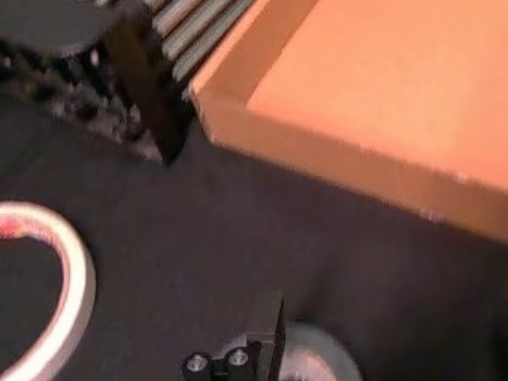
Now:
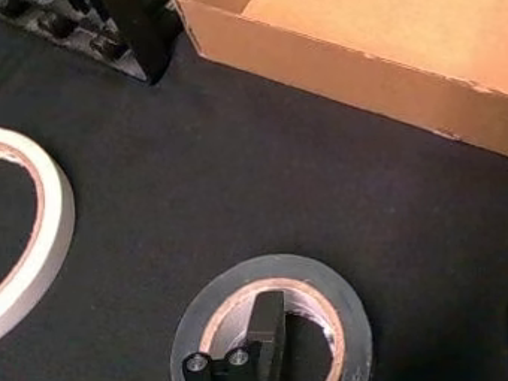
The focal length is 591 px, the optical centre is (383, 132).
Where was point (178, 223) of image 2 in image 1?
[191, 294]
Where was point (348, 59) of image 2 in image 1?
[346, 149]
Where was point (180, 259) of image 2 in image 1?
[192, 328]
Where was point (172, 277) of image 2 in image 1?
[185, 344]
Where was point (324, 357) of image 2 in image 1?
out of view
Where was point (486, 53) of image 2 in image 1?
[466, 140]
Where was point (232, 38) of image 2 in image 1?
[242, 127]
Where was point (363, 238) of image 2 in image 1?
[358, 309]
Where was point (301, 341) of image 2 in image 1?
out of view
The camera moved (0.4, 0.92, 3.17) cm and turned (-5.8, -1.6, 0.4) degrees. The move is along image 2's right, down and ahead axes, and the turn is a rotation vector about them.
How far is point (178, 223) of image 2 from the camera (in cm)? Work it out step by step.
In image 1: (191, 294)
Lens distortion: small
With the camera's turn undone = (191, 294) rotated by (5.8, 1.6, -0.4) degrees = (214, 231)
Shift in x = 214 - 178 = 36 px
Pixels from centre = 214 - 383 = -169 px
Depth = (focal length * move right - pixels from centre * move ahead) / shift = (591 * 0.4 - (-169) * 3.17) / 36 = (236.4 - (-535.73)) / 36 = 772.13 / 36 = 21.4 cm
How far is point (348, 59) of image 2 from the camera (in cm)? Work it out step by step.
In image 1: (346, 149)
Lens distortion: small
With the camera's turn undone = (346, 149) rotated by (5.8, 1.6, -0.4) degrees = (362, 89)
Shift in y = 89 - 59 = 30 px
Pixels from centre = 89 - 132 = -43 px
Depth = (focal length * move down - pixels from centre * move ahead) / shift = (591 * 0.92 - (-43) * 3.17) / 30 = (543.72 - (-136.31)) / 30 = 680.03 / 30 = 22.7 cm
